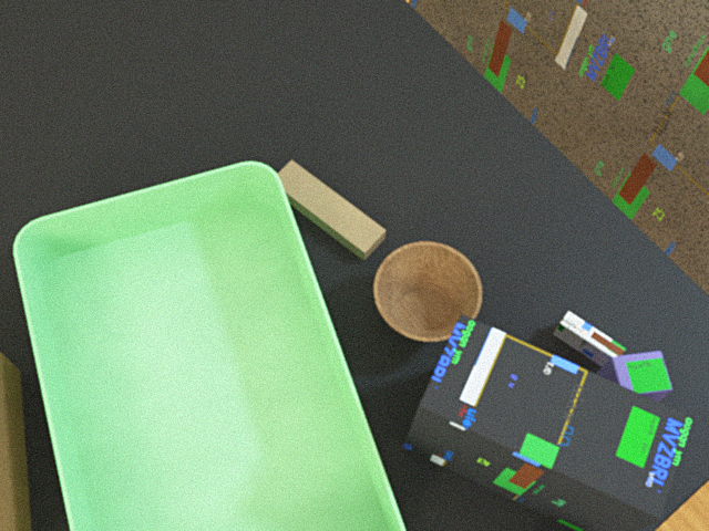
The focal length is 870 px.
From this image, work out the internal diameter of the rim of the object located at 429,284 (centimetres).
Roughly 7.7 centimeters.
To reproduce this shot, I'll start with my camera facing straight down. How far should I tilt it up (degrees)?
Roughly 25 deg.
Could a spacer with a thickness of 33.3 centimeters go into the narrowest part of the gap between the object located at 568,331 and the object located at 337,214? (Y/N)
N.
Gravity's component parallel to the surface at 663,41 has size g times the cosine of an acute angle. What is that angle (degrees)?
Roughly 0 deg.
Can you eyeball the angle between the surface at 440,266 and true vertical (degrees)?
Roughly 28 deg.
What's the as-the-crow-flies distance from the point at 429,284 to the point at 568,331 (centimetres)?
Roughly 11.5 centimeters.
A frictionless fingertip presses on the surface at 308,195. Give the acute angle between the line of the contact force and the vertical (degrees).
Roughly 0 deg.
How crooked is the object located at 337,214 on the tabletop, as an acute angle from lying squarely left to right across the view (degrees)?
Roughly 40 deg.
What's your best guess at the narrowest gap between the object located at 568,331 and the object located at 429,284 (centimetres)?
Roughly 6.7 centimeters.
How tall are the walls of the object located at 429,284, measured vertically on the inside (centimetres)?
Roughly 3.9 centimeters.
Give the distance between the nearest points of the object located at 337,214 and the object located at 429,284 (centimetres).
Roughly 3.3 centimeters.
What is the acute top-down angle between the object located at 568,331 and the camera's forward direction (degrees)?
Roughly 58 deg.
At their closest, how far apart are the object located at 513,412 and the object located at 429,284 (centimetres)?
Roughly 0.7 centimeters.
